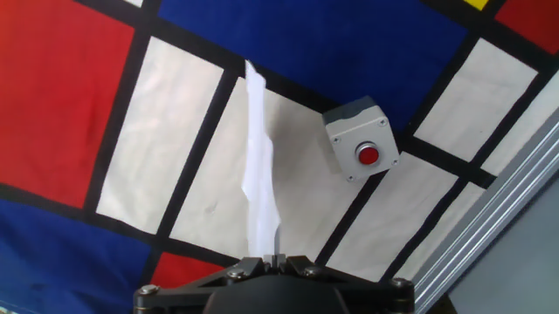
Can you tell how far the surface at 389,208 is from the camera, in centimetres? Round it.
Around 64 centimetres.

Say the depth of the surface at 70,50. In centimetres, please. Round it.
Around 50 centimetres.

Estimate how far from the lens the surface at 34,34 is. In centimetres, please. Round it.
Around 49 centimetres.

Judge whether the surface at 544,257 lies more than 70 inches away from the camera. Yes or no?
No.

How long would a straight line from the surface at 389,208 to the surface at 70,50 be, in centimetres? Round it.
Around 51 centimetres.

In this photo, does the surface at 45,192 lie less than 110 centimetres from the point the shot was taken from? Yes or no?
Yes.

